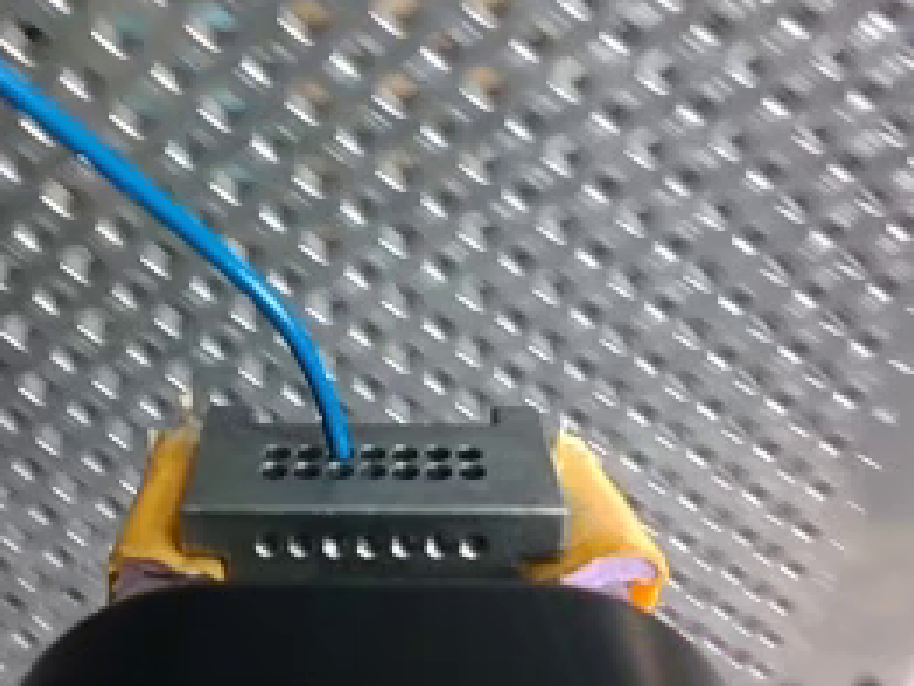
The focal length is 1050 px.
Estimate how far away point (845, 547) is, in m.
0.36
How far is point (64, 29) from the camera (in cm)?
22.7
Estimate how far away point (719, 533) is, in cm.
34.7
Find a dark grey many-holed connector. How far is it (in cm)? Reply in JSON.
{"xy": [372, 484], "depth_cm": 11.4}
